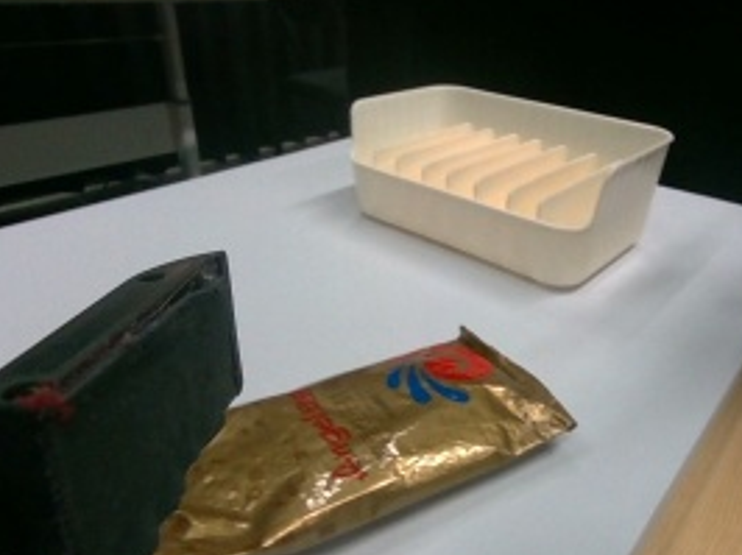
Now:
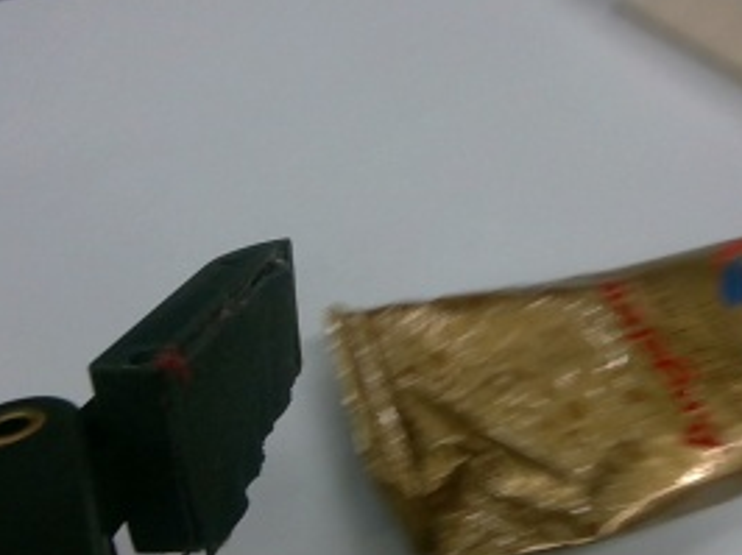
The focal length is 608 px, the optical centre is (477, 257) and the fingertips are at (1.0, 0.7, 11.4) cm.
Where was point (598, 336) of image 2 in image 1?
[282, 422]
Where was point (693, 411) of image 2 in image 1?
[342, 457]
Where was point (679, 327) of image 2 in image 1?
[348, 407]
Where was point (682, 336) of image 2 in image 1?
[348, 412]
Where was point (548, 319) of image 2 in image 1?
[248, 419]
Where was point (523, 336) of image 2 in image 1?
[226, 434]
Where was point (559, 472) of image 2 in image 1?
[234, 514]
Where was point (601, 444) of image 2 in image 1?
[268, 490]
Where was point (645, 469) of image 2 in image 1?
[300, 500]
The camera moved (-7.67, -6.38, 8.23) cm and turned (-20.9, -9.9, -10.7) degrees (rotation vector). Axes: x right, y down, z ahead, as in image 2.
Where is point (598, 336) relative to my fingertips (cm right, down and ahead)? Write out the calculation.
Same point in image 1: (282, 422)
Lens distortion: small
With the camera's turn undone = (282, 422) rotated by (20.9, 9.9, 10.7) degrees = (391, 168)
Disparity in x = 391 - 598 = -207 px
Pixels from centre = 391 - 477 = -86 px
Depth = (focal length · move right - pixels from centre · move ahead) / disparity = (608 · (-7.67) - (-86) · 8.23) / (-207) = (-4663.36 - (-707.78)) / (-207) = -3955.58 / (-207) = 19.1 cm
Right of the camera = (x - centre x) · depth / focal length = (598 - 477) · 19.1 / 608 = 3.8 cm
Down from the camera = (y - centre y) · depth / focal length = (336 - 257) · 19.1 / 608 = 2.5 cm
From the fingertips = (right, down, depth) - fingertips = (3.8, 2.5, 19.1) - (1.0, 0.7, 11.4) = (2.8, 1.8, 7.7) cm
Between the fingers? no
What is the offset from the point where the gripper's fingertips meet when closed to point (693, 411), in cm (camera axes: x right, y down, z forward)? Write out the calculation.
Same point in image 1: (342, 457)
Lens distortion: small
With the camera's turn undone = (342, 457) rotated by (20.9, 9.9, 10.7) degrees = (441, 210)
Disparity in x = 441 - 693 = -252 px
Pixels from centre = 441 - 477 = -36 px
Depth = (focal length · move right - pixels from centre · move ahead) / disparity = (608 · (-7.67) - (-36) · 8.23) / (-252) = (-4663.36 - (-296.28)) / (-252) = -4367.08 / (-252) = 17.3 cm
Right of the camera = (x - centre x) · depth / focal length = (693 - 477) · 17.3 / 608 = 6.1 cm
Down from the camera = (y - centre y) · depth / focal length = (411 - 257) · 17.3 / 608 = 4.4 cm
From the fingertips = (right, down, depth) - fingertips = (6.1, 4.4, 17.3) - (1.0, 0.7, 11.4) = (5.1, 3.7, 5.9) cm
Between the fingers? no
